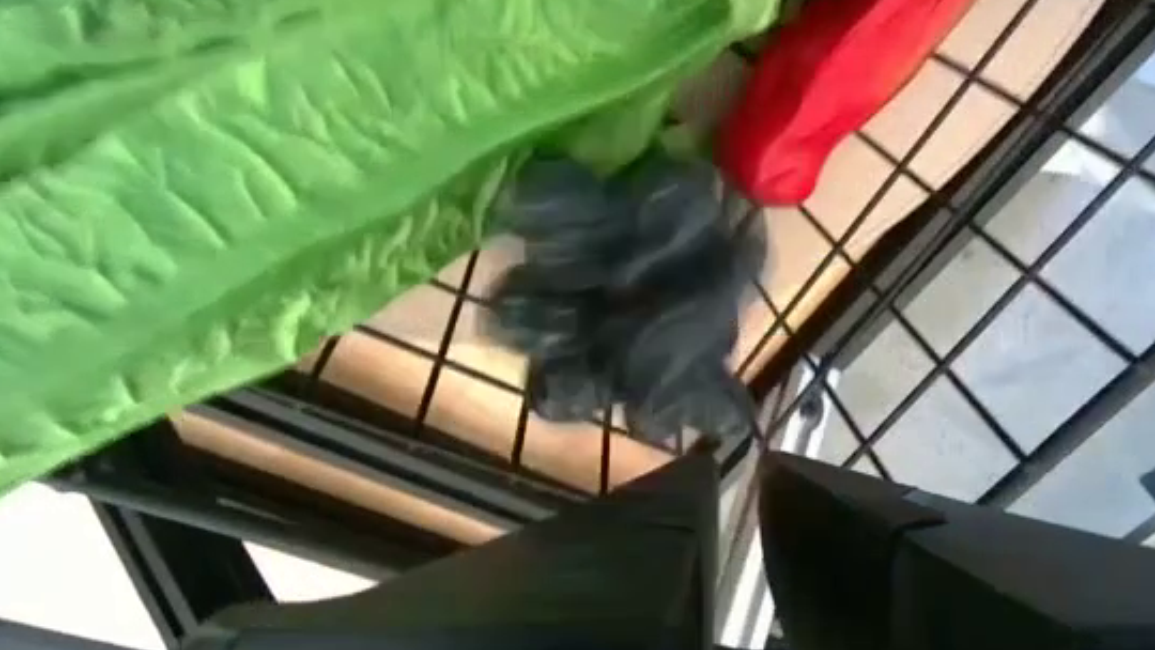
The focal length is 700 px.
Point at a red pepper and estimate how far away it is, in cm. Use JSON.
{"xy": [843, 73], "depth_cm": 18.3}
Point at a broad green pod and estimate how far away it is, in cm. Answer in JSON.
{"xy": [300, 172], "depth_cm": 10.0}
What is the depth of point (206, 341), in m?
0.100
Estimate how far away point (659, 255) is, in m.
0.168
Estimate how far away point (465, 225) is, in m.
0.131
